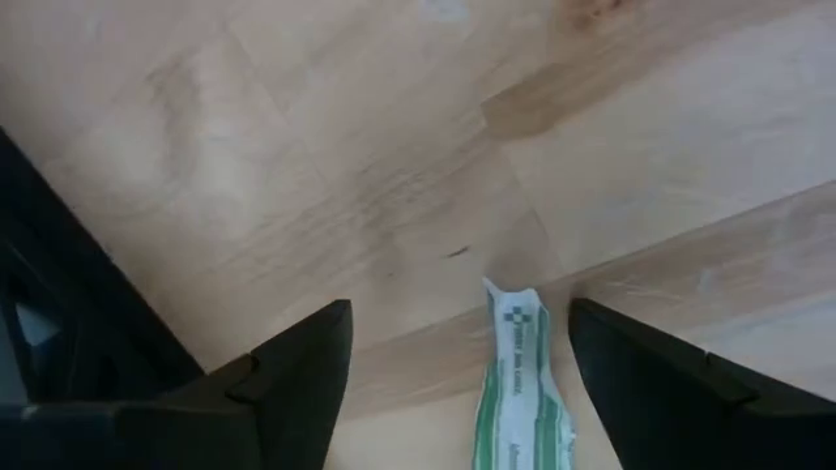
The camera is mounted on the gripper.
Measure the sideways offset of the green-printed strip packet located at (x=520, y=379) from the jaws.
Right by 16 mm
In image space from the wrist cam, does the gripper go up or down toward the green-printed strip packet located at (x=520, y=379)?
Down
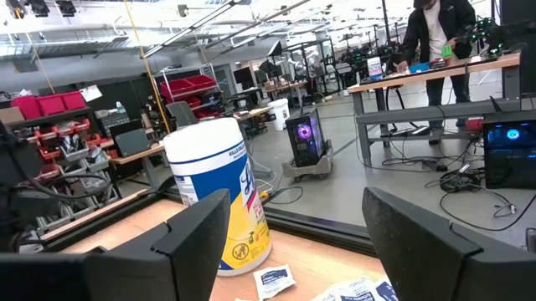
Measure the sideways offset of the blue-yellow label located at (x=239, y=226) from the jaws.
Left by 52 mm
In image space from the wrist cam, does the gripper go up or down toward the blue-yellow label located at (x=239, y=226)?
Down
